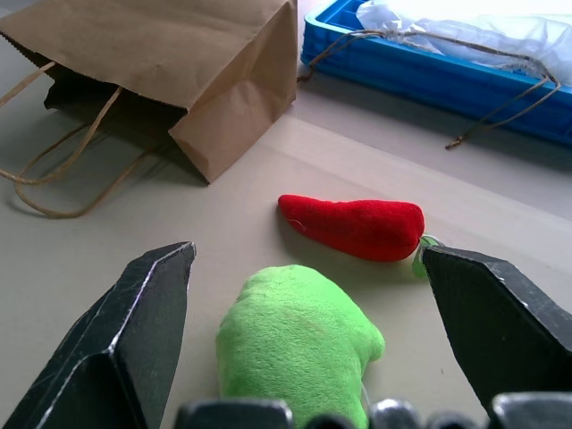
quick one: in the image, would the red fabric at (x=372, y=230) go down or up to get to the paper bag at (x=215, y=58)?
up
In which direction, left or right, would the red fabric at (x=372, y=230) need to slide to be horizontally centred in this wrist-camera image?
left
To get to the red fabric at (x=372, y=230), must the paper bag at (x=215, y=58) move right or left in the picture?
right
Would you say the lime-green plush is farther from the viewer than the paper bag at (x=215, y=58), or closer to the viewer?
closer
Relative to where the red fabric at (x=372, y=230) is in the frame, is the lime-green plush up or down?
down
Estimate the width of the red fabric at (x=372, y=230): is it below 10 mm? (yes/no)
no
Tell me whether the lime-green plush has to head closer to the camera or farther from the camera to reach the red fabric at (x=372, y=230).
farther
